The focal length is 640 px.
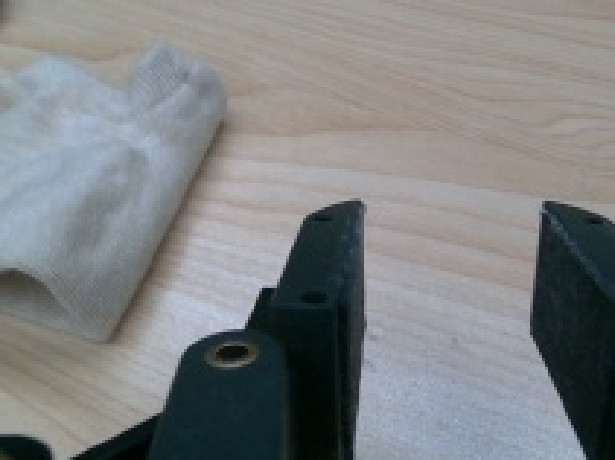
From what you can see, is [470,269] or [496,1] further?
[496,1]

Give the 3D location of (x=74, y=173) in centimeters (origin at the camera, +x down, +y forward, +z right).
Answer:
(-1.4, 16.5, -5.6)

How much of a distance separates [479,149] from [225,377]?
0.489 ft

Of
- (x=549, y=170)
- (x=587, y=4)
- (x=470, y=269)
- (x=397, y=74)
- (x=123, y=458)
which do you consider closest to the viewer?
(x=123, y=458)

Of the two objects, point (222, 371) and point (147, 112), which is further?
point (147, 112)

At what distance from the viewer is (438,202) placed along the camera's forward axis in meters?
0.182

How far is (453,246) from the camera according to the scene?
0.562 ft

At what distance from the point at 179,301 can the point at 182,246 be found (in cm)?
1.8

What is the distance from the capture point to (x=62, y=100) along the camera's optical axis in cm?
19.8

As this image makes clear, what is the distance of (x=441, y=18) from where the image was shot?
9.57 inches

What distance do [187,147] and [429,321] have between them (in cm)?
8.4

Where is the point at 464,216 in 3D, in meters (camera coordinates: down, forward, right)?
(-0.004, 0.178, 0.045)

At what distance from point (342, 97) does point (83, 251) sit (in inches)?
3.94

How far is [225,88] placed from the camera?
21.9cm

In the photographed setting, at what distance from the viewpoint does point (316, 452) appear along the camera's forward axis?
77 millimetres

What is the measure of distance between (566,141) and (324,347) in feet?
0.508

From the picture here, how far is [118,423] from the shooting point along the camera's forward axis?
146 millimetres

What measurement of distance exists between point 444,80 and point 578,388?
0.158m

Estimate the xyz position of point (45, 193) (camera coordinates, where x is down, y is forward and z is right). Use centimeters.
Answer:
(-0.9, 15.9, -6.1)

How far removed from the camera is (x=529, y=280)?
0.163 metres

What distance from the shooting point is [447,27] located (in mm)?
239

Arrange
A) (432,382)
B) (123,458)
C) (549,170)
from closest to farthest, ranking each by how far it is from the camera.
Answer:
(123,458) < (432,382) < (549,170)
